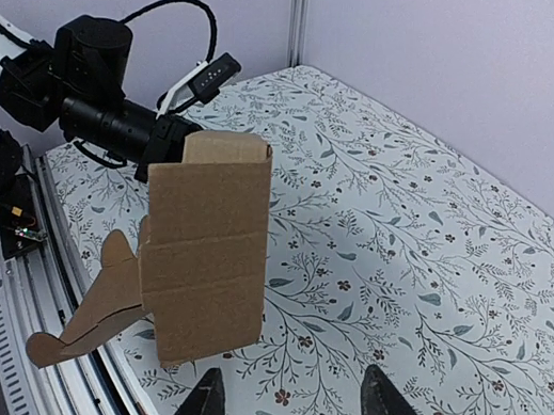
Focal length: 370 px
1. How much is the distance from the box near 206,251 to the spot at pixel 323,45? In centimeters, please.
approximately 83.7 cm
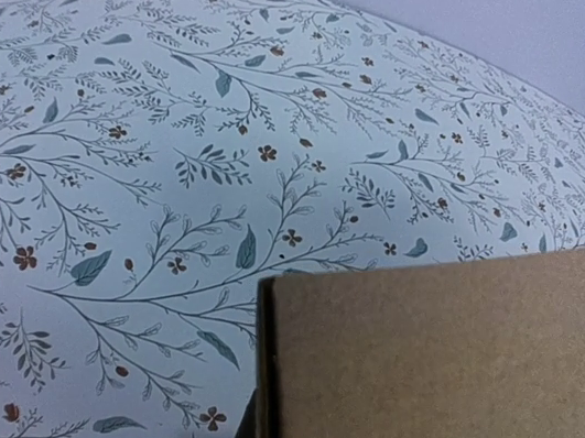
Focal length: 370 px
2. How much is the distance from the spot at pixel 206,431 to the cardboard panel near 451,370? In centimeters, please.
approximately 19.7 cm
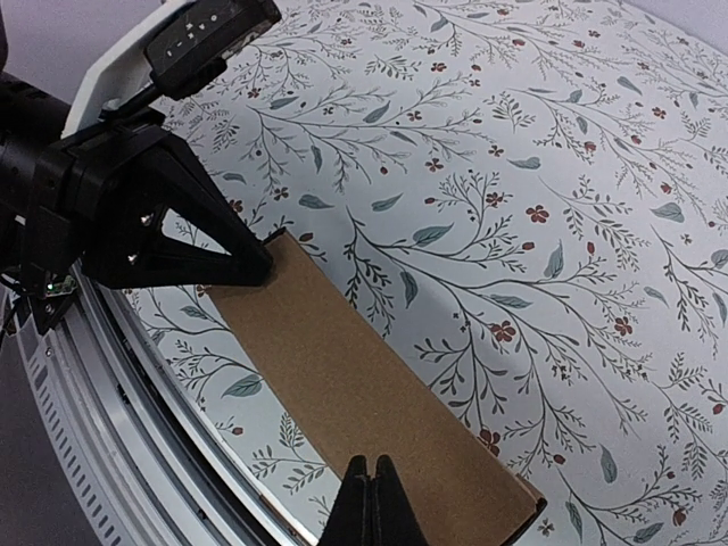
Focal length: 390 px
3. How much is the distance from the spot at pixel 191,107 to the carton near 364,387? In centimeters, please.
approximately 42.4 cm
